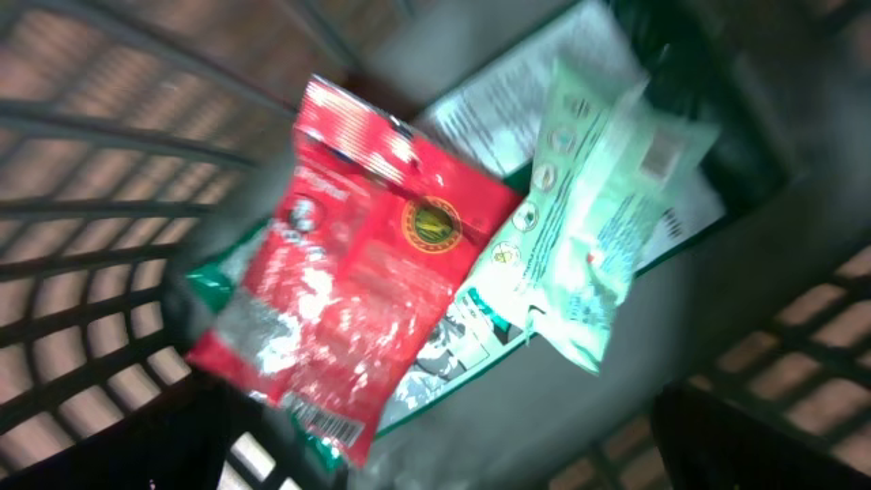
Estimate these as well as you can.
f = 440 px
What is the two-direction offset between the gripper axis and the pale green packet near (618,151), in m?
0.081 right; 0.023 up
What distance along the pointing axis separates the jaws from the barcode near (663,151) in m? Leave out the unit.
0.128
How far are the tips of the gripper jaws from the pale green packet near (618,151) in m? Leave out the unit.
0.151
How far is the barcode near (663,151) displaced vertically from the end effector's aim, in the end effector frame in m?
0.023 up
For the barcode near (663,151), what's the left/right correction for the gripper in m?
0.103 right
